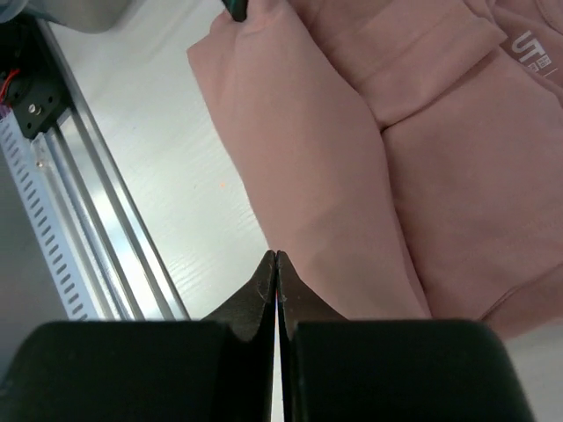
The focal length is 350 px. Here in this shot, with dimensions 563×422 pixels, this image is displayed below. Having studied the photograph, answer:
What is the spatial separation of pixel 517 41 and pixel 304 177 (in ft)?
0.441

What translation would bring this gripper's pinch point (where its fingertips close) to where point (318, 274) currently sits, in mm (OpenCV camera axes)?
(21, 11, 25)

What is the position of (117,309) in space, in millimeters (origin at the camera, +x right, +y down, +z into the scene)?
(-144, 87, 303)

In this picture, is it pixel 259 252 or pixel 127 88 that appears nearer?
pixel 259 252

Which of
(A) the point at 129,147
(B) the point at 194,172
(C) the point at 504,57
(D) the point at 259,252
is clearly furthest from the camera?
(A) the point at 129,147

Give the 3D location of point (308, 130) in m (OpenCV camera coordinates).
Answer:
(0.015, -0.043, 0.181)

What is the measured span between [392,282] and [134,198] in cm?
23.0

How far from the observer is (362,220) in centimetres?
17.1

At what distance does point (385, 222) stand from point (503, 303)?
2.97 inches

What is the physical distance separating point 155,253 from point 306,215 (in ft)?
0.540

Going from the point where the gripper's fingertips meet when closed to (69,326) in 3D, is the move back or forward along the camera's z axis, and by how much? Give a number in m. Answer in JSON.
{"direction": "back", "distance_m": 0.115}

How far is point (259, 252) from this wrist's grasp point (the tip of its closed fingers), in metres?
0.099

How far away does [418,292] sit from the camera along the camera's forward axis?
0.170m

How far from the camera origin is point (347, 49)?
0.211 metres

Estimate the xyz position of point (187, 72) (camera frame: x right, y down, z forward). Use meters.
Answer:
(-0.074, -0.112, 0.275)

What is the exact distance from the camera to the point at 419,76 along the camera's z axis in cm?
19.2

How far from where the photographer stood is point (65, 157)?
0.336 meters

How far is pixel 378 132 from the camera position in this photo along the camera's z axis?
0.656 ft

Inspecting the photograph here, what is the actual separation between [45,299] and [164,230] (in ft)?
0.563

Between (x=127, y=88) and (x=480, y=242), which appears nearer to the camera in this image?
(x=480, y=242)

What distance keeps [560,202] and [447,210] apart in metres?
0.050

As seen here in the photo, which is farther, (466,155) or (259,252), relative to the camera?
(259,252)

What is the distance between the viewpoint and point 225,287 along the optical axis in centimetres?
25.9

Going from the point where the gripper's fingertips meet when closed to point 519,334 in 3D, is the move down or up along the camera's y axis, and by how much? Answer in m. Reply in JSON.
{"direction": "down", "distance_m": 0.043}

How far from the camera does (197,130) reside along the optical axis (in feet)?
0.887

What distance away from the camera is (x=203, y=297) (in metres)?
0.267

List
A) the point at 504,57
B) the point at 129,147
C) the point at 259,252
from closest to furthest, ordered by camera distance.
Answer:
the point at 504,57, the point at 259,252, the point at 129,147
